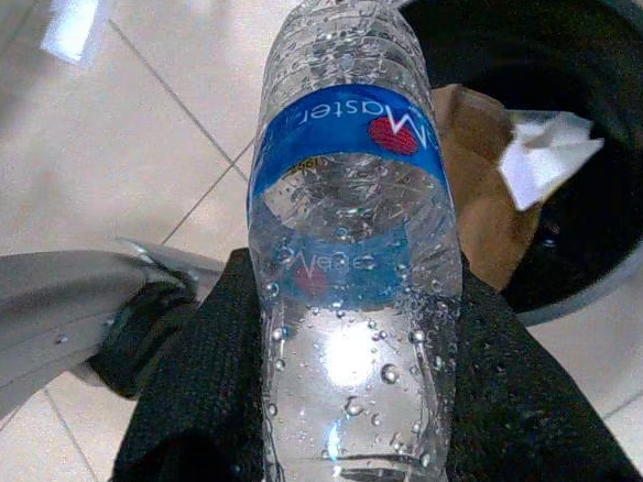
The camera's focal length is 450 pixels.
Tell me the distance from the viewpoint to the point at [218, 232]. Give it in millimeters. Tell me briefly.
From the viewpoint of this photo, the point at [218, 232] is 672 millimeters away.

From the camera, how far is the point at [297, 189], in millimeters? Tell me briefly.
The distance between the lens and the point at [297, 189] is 81 millimeters.

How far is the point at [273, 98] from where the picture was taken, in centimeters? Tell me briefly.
From the lens, the point at [273, 98] is about 11 centimeters away.

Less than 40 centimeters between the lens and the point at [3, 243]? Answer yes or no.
no

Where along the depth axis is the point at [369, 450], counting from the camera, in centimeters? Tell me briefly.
From where the picture was taken, the point at [369, 450] is about 7 centimeters away.

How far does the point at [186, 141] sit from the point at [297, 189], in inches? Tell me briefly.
The straight-line distance between the point at [297, 189] and the point at [186, 141] is 26 inches.

